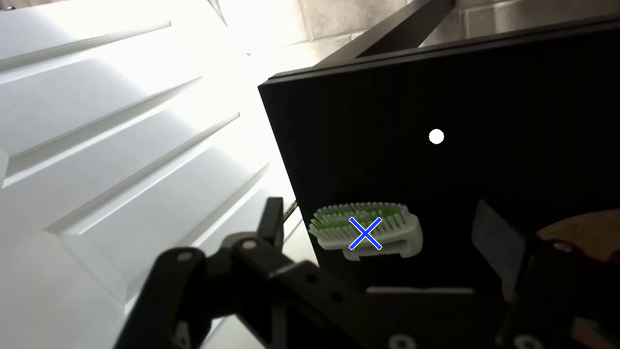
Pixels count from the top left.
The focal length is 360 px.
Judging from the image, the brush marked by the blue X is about 10 cm long.
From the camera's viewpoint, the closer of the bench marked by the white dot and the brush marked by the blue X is the bench.
